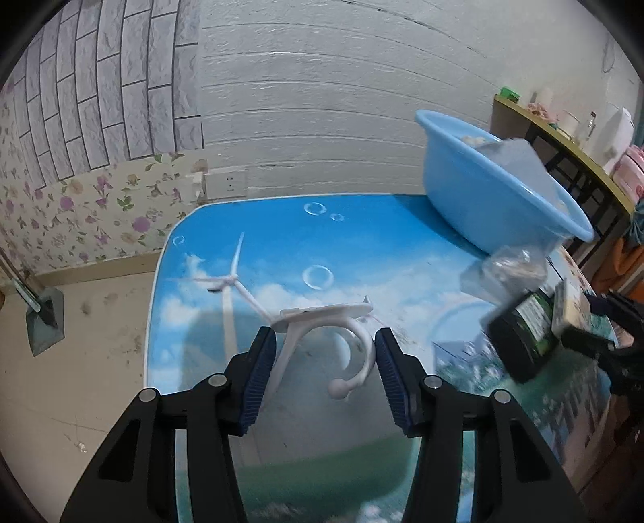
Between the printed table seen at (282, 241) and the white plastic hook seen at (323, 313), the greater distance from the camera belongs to the printed table.
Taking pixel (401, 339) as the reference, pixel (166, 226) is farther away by 0.52 meters.
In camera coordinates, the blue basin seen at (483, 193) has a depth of 0.17 meters.
